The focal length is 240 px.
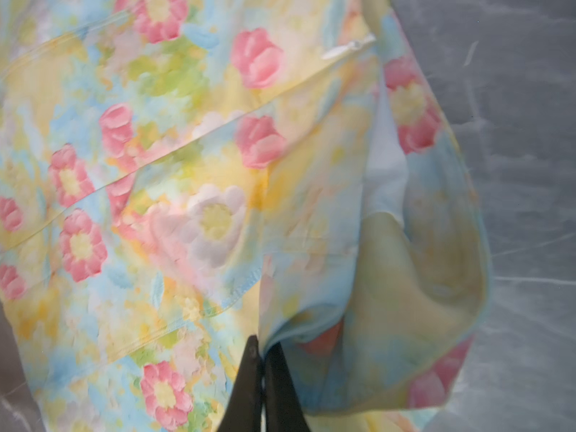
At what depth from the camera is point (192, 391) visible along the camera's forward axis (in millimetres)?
173

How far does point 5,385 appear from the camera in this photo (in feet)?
0.70

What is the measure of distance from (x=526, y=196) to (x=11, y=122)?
372mm

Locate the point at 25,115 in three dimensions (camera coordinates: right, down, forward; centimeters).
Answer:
(-22.5, -8.1, 18.3)

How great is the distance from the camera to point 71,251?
18.2cm

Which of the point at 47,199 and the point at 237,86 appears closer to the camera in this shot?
the point at 237,86

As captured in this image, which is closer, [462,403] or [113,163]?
[462,403]

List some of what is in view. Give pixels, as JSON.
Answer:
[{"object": "pinched cloth", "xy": [393, 299]}]

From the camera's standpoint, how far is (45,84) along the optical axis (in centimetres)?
17.7

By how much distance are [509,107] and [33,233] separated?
34.9 cm

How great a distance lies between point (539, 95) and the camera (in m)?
0.13

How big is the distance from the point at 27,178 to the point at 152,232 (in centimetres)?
14.0

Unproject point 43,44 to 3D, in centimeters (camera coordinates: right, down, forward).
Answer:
(-20.2, -13.2, 17.6)

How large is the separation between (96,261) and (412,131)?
0.24 m

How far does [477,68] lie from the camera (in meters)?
0.14

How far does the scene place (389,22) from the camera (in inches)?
5.38

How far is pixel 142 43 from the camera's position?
0.523 feet

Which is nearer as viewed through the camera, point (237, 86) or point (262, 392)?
point (262, 392)
